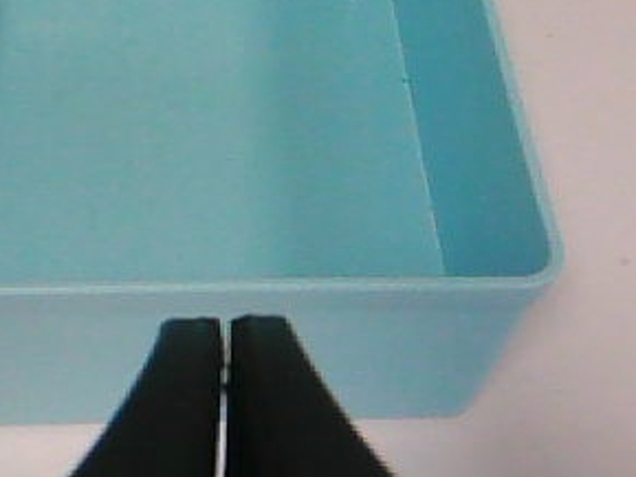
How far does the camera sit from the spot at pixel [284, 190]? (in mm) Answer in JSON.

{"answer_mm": 465}

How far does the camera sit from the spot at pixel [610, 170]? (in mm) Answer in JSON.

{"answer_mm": 485}

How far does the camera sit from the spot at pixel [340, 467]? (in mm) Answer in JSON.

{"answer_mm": 85}

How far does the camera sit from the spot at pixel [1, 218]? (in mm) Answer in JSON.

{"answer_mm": 440}

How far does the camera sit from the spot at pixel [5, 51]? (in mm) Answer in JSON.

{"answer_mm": 495}

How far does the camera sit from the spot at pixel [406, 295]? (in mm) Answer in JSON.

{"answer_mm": 331}

